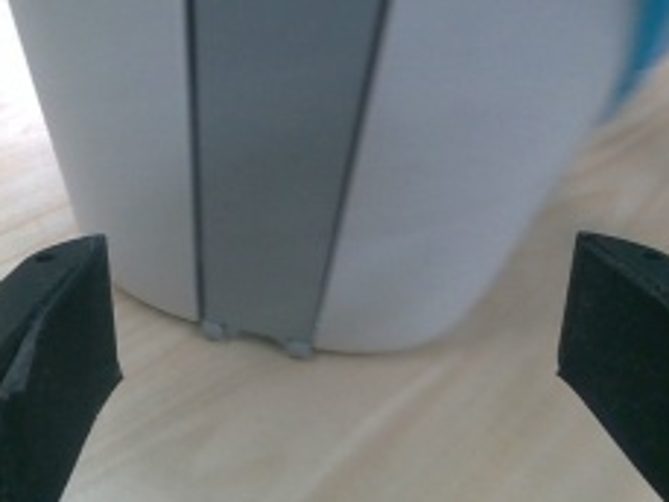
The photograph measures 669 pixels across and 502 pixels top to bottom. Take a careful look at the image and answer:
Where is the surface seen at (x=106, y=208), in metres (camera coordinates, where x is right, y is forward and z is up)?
(-0.072, 0.193, 0.013)

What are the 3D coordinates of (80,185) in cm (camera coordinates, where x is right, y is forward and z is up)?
(-7.9, 19.1, 2.0)

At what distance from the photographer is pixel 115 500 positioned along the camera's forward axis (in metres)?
0.186

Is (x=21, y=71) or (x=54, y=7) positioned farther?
(x=21, y=71)

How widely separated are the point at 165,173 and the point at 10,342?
0.353ft

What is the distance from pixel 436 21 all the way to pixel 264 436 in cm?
13.9

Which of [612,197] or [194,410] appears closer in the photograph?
[194,410]

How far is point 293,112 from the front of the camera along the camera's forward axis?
14.8 centimetres

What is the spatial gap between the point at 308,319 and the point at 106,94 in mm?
96

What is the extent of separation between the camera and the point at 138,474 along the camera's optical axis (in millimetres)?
192

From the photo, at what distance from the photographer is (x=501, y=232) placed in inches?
7.46

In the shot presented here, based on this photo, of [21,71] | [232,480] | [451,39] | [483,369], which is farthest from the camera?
[21,71]

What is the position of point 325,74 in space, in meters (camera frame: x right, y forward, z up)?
(-0.002, 0.140, 0.039)

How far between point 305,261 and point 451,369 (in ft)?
0.258

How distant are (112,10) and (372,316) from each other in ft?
0.402

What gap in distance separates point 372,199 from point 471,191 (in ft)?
0.084

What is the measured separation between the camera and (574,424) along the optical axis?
8.99 inches

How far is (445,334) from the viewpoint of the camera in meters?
0.240

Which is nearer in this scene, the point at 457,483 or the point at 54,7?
the point at 54,7

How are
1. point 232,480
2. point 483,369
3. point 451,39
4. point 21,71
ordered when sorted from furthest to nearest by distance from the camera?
point 21,71
point 483,369
point 232,480
point 451,39

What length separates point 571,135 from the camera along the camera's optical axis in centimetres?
16.2

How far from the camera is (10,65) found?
0.973 ft

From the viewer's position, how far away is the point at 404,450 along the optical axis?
212 millimetres
